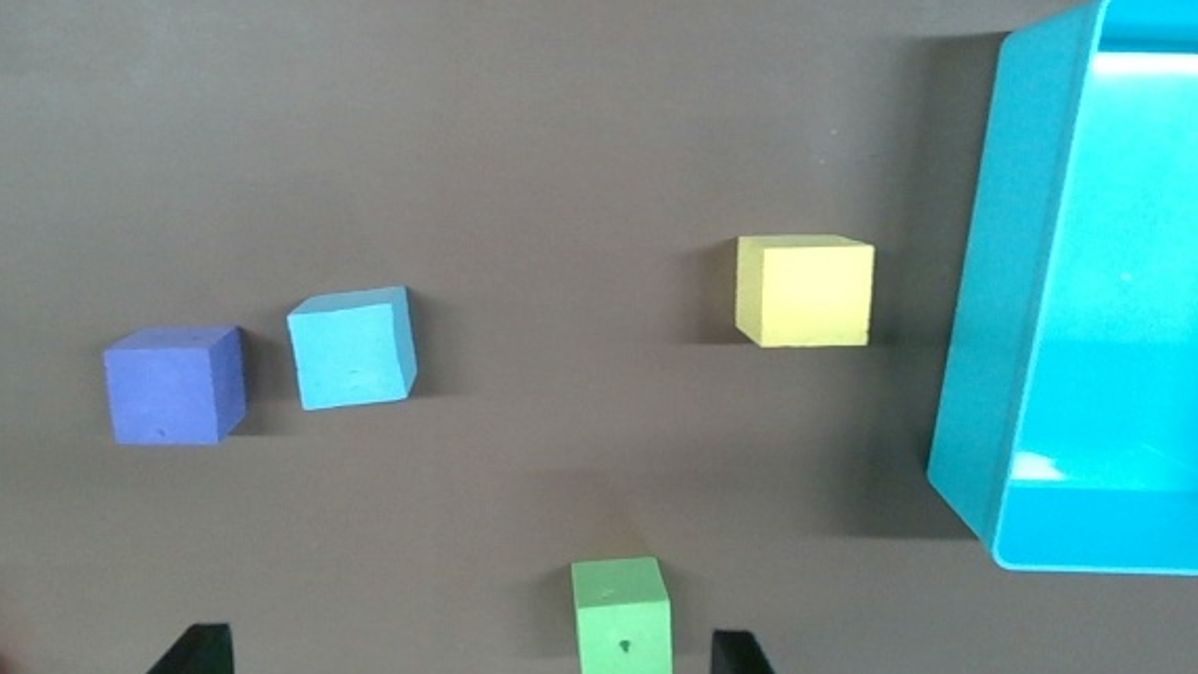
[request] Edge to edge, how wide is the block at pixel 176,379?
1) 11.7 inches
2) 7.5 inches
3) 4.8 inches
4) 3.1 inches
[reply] 4
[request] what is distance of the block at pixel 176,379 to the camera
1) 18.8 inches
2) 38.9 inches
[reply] 1
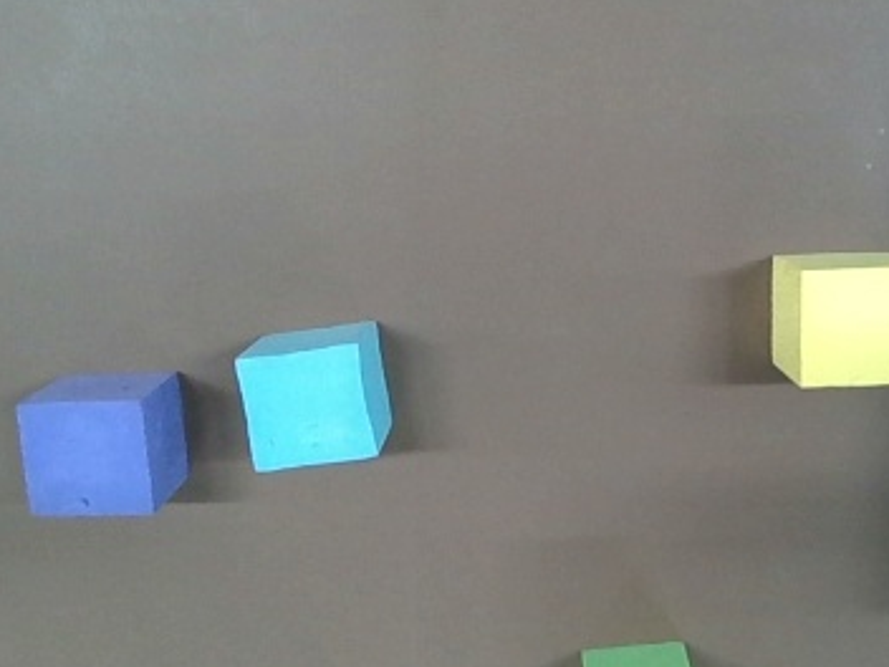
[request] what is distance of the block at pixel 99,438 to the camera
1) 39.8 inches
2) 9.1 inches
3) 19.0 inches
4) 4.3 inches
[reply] 3
